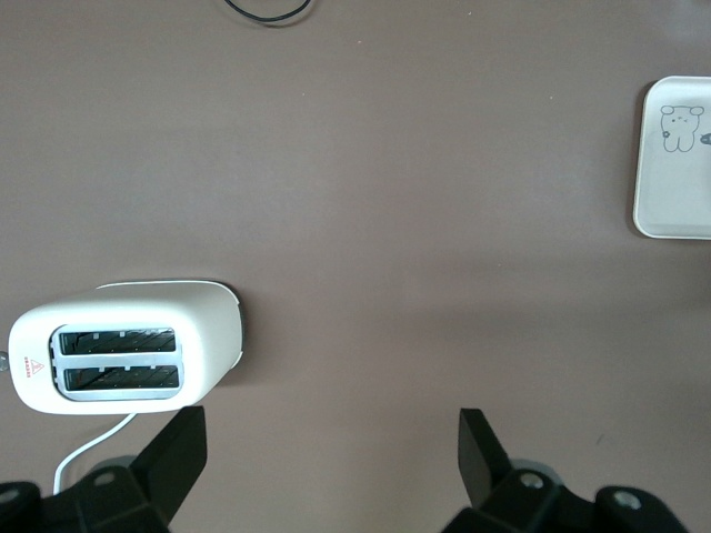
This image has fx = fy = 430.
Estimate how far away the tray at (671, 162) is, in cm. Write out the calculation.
Real span ≈ 22.1 cm
Opposite edges: (671, 77), (671, 238)
Span in pixels = 238 - 77 = 161 px
Distance = focal length * real span / span in pixels = 430 * 22.1 / 161 = 59.0 cm
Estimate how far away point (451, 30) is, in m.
0.58
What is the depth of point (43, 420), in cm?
63.7
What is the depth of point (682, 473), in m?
0.66
